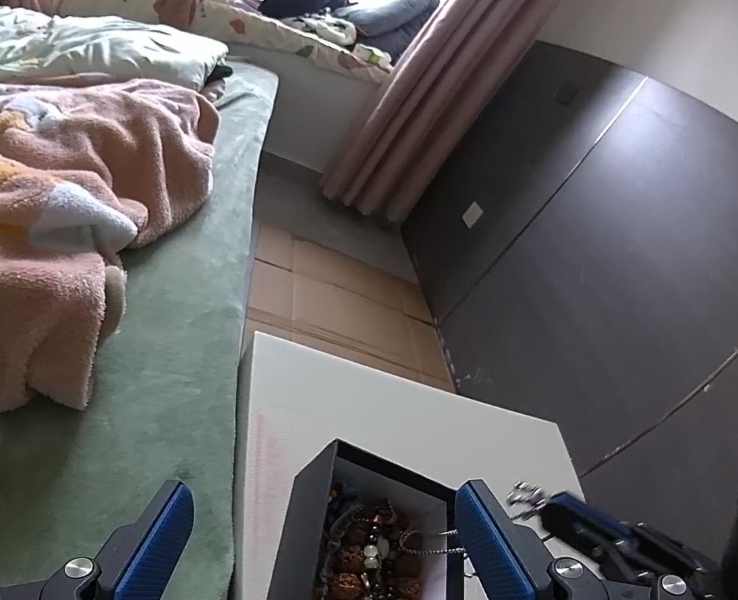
Is the white table at [384, 417] farther from the camera than the surface at [484, 330], or is it the other way around? -> the surface at [484, 330]
The surface at [305, 86] from the white table at [384, 417], distance? -> 60.6 inches
Can you tell how far the surface at [172, 132] is from the camera? -> 15.3 inches
Depth of the surface at [305, 86] from the viewer? -> 58.9 inches
Who is nearer to the camera, the surface at [166, 312] or the surface at [467, 277]? -> the surface at [166, 312]
the camera and the surface at [109, 109] more than 6 inches apart? Write 1 for yes and 0 for no. -> 1
